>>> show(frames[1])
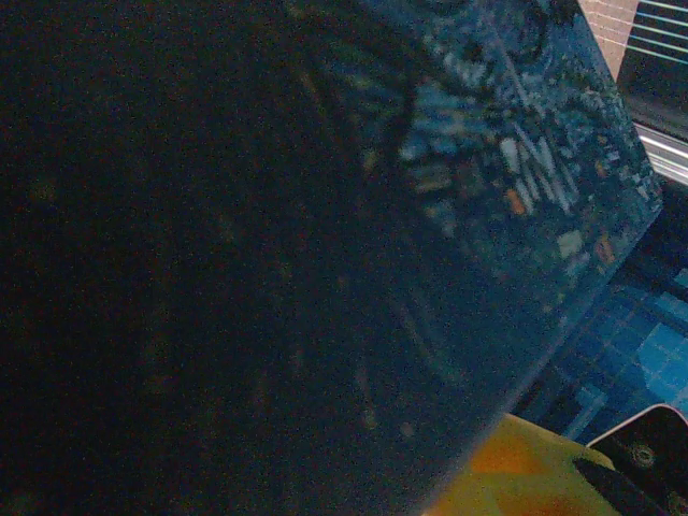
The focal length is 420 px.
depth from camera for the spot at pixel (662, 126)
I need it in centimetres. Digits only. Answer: 61.2
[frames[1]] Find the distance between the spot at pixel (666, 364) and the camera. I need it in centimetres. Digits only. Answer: 58.6
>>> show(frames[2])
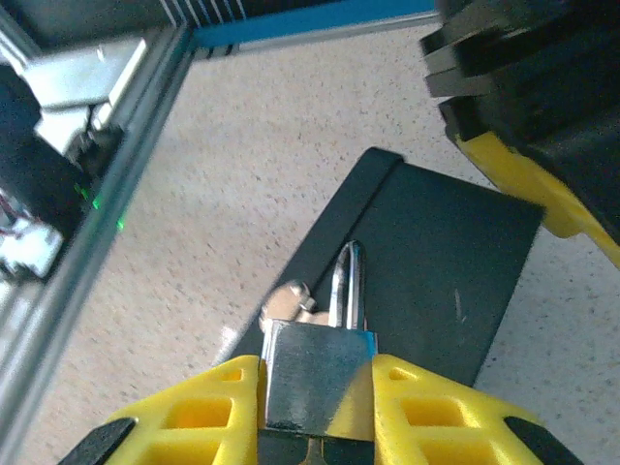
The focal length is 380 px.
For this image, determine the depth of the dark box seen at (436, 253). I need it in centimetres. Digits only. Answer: 12.9
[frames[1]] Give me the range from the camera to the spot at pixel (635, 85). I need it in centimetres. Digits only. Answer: 57.5
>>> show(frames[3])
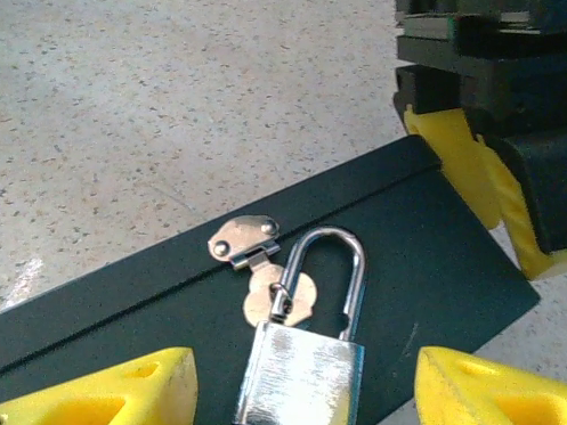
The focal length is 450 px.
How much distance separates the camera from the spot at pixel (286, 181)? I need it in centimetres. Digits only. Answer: 30.5
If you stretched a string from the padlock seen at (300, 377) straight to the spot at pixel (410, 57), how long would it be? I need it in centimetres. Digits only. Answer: 11.2
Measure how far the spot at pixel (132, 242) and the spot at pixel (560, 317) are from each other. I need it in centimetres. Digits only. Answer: 27.4
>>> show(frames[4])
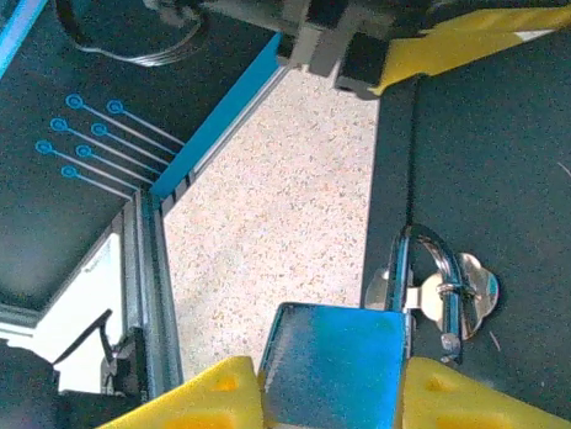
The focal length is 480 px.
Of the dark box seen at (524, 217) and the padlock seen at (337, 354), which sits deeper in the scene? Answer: dark box
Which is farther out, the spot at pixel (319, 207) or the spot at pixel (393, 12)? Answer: spot at pixel (319, 207)
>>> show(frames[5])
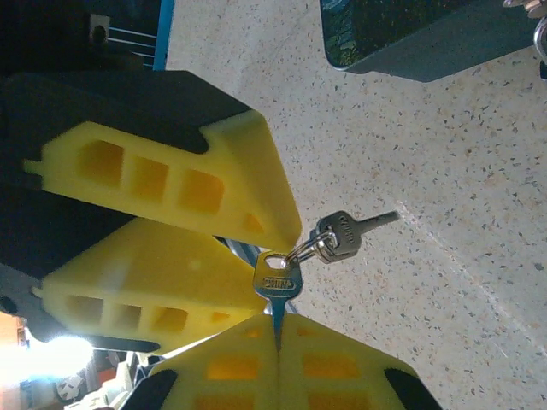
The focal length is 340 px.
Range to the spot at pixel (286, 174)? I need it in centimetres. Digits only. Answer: 32.3
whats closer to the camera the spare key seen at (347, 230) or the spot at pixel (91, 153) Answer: spot at pixel (91, 153)
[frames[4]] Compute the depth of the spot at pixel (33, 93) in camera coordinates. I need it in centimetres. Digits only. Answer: 55.3
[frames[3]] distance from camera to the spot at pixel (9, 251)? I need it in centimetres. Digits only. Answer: 25.9
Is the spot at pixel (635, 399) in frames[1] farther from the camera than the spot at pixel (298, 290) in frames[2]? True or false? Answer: true
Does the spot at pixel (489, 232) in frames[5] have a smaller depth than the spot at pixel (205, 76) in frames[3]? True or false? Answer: true
